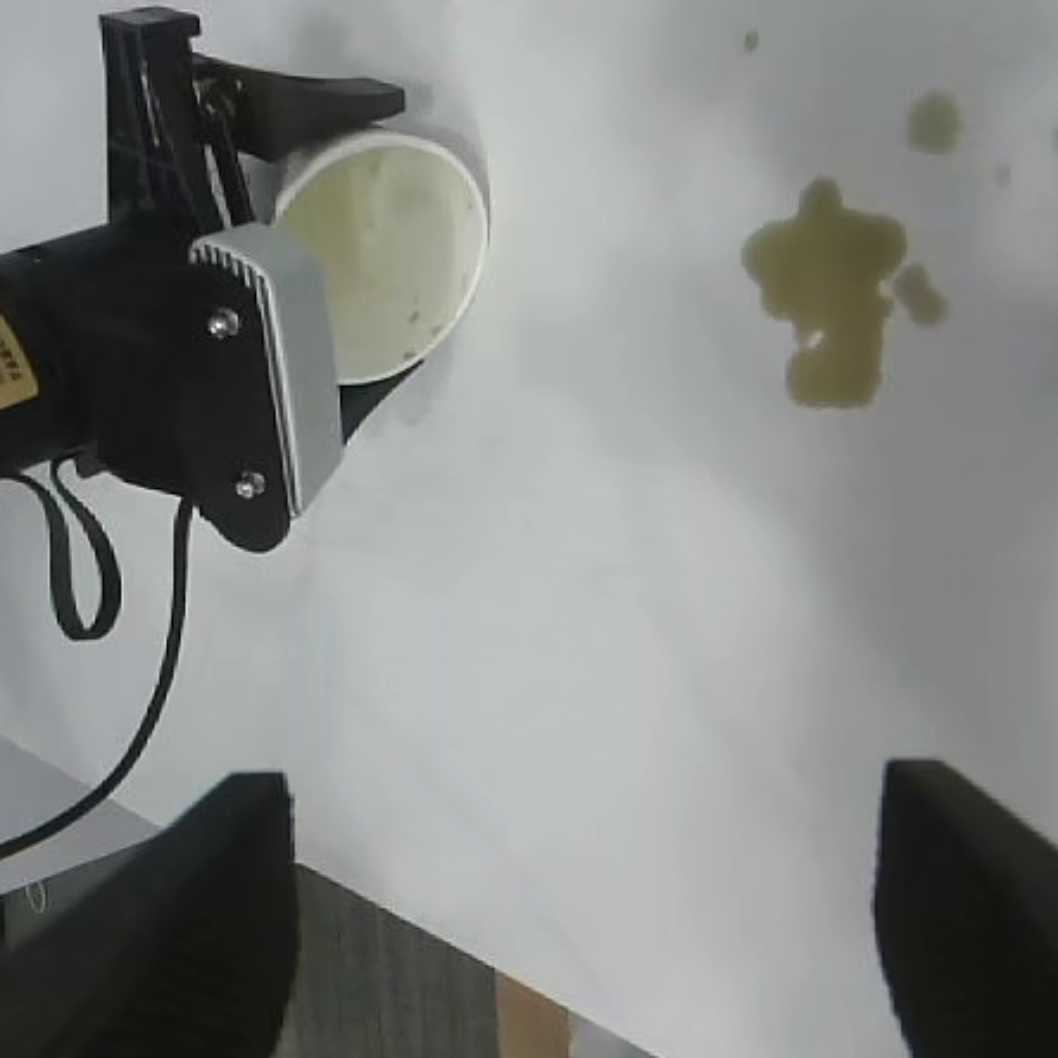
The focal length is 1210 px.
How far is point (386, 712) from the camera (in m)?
0.499
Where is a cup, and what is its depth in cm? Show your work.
Location: (391, 238)
Edges: (357, 135), (430, 354)
Span in pixels = √((430 − 357)² + (354 − 135)²) = 231 px
Actual span ≈ 7.8 cm
Distance from the camera = focal length × actual span ÷ span in pixels = 1210 × 7.8 ÷ 231 = 40.9 cm
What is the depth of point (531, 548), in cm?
43.0
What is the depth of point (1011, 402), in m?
0.308
